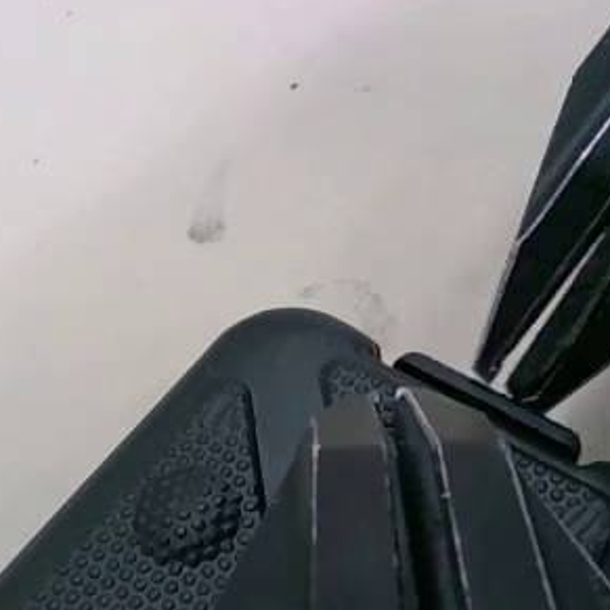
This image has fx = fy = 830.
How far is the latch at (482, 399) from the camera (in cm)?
12.0
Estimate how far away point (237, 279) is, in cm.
19.3
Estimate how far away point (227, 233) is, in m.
0.202
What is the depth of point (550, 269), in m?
0.114
